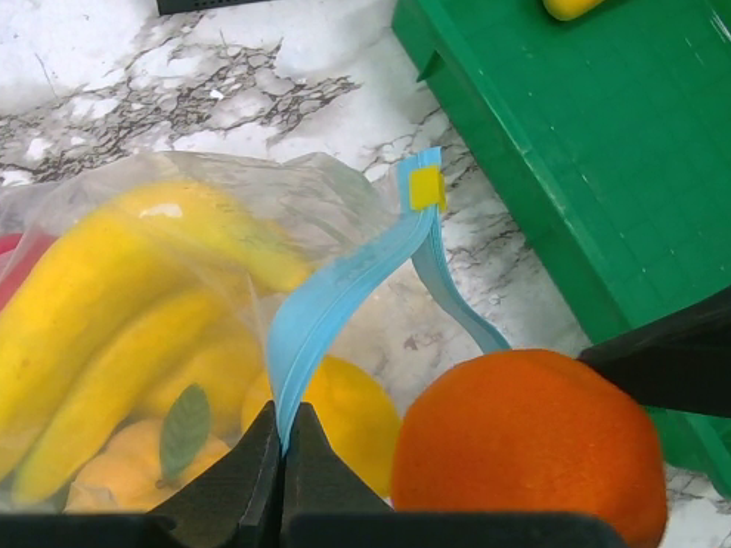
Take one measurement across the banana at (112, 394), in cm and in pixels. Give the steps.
Physical span ≈ 2.5 cm
Edge pixels: (85, 369), (129, 410)
Span in the image = √((129 − 85)² + (410 − 369)²) = 60 px
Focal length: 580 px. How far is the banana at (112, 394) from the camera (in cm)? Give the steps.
Distance from the camera = focal length × physical span / span in the image = 580 × 2.5 / 60 = 24.2 cm
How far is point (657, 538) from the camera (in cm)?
14.6
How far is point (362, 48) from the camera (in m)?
0.376
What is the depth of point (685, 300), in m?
0.379
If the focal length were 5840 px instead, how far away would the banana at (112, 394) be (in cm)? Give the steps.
Distance from the camera = focal length × physical span / span in the image = 5840 × 2.5 / 60 = 243.3 cm
